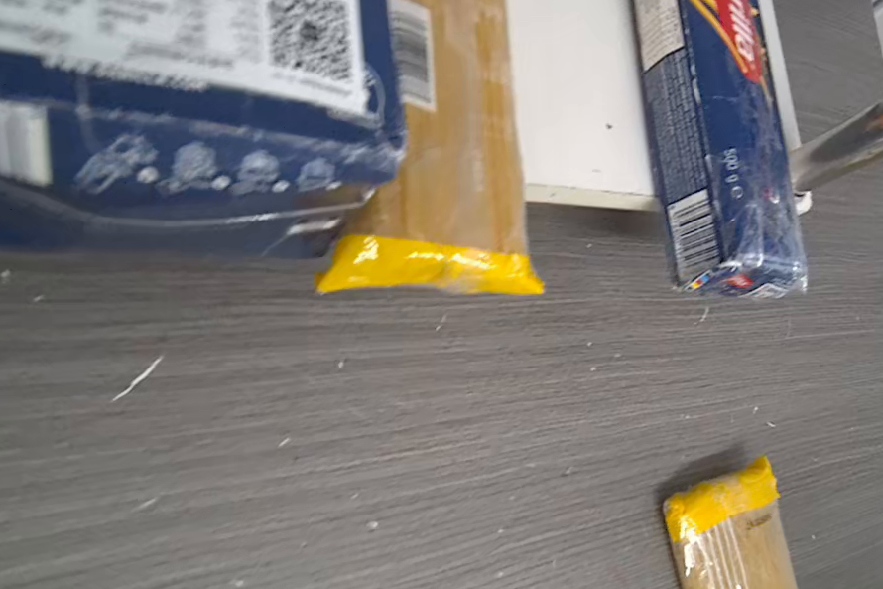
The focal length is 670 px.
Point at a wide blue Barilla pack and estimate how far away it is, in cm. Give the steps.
Location: (720, 169)
Opposite edges: (642, 66), (764, 44)
Apparent span = sqrt((764 - 642)^2 + (66 - 44)^2) = 124 px
True span ≈ 6.4 cm
Distance = focal length * true span / apparent span = 670 * 6.4 / 124 = 34.6 cm
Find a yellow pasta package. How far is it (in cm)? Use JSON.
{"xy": [720, 520], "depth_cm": 39.4}
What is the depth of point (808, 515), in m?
0.479
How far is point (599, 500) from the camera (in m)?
0.380
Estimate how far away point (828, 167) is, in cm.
39.4
